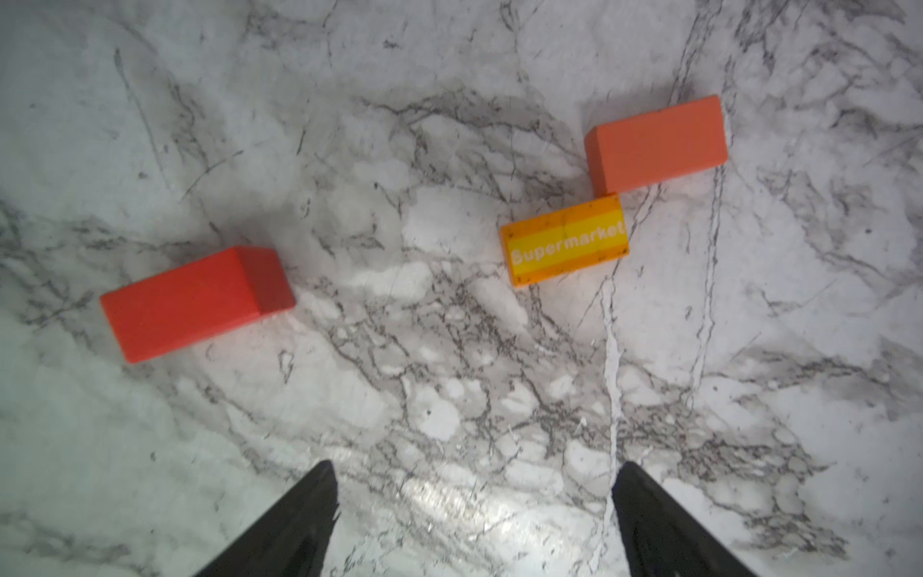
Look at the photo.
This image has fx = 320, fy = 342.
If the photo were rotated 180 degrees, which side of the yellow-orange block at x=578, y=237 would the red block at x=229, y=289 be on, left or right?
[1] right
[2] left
[1]
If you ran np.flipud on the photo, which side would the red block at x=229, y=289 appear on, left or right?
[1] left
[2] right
[1]
